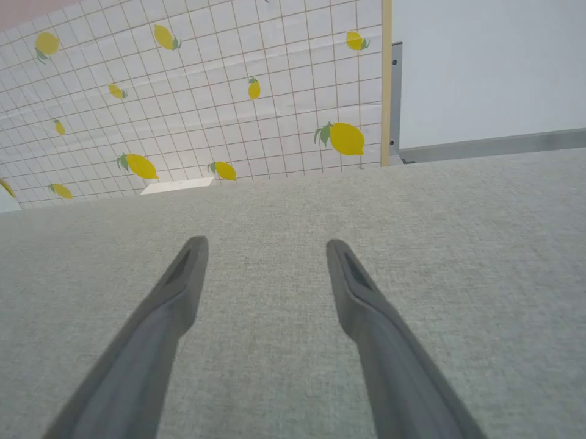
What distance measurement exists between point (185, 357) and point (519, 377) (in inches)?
5.31

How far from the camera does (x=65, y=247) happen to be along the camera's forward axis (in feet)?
0.795

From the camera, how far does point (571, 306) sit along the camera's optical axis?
138 millimetres

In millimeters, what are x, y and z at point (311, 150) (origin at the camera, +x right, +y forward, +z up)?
(47, 787, 176)

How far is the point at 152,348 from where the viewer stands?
0.064 meters

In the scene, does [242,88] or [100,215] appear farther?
[242,88]

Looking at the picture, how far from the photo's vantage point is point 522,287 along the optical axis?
15.0 cm

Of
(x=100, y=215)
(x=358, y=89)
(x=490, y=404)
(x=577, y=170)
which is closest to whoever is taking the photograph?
(x=490, y=404)

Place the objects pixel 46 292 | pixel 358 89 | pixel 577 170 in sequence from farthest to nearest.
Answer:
1. pixel 358 89
2. pixel 577 170
3. pixel 46 292

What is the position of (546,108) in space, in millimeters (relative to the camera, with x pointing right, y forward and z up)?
(662, 849, 291)

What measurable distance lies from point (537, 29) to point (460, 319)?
92.6cm

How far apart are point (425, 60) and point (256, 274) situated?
0.841m

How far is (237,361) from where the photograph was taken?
0.442 ft

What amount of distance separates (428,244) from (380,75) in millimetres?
599

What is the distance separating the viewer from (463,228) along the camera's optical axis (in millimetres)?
191

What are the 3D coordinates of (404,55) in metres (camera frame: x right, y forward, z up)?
(0.282, 0.797, 0.419)

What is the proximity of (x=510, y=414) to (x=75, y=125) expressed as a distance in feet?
3.391

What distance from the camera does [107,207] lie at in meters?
0.306

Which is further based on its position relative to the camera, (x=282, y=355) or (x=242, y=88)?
(x=242, y=88)

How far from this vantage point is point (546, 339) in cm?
12.7

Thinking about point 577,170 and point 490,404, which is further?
point 577,170

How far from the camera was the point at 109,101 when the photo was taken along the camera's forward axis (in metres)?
0.746

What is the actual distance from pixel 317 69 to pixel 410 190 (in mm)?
536
